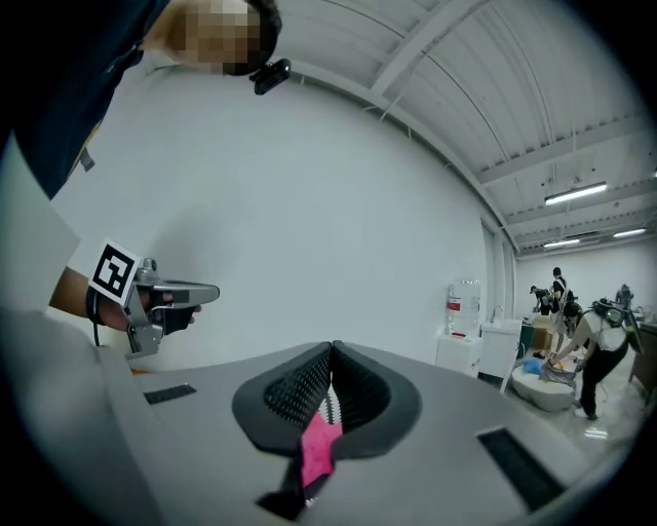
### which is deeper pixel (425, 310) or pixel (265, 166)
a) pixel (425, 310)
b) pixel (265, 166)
a)

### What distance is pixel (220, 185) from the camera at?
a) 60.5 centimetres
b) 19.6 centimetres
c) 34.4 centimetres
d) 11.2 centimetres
a)

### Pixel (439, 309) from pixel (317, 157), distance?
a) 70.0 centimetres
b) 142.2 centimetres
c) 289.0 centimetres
b)

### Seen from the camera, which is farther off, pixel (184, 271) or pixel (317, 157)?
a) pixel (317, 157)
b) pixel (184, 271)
a)

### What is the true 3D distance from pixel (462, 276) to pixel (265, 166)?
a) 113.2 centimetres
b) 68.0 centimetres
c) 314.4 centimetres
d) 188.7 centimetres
d)

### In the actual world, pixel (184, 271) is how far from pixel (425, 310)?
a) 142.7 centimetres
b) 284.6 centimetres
a)

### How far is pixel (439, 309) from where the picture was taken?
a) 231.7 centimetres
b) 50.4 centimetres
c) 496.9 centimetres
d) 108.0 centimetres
d)

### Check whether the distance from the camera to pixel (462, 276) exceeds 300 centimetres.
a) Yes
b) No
b)

